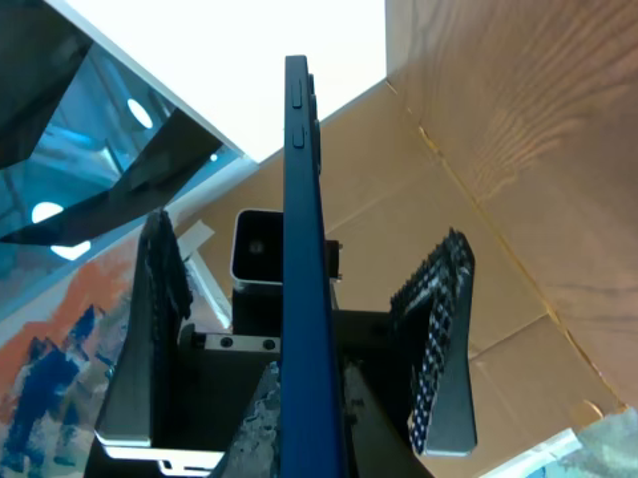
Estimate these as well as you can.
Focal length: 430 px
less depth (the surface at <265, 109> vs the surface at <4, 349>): the surface at <265, 109>
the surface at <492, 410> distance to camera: 905 millimeters
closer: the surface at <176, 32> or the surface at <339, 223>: the surface at <176, 32>
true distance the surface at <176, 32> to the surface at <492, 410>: 897 millimeters
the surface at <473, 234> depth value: 924 millimeters
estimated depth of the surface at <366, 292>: 947 millimeters
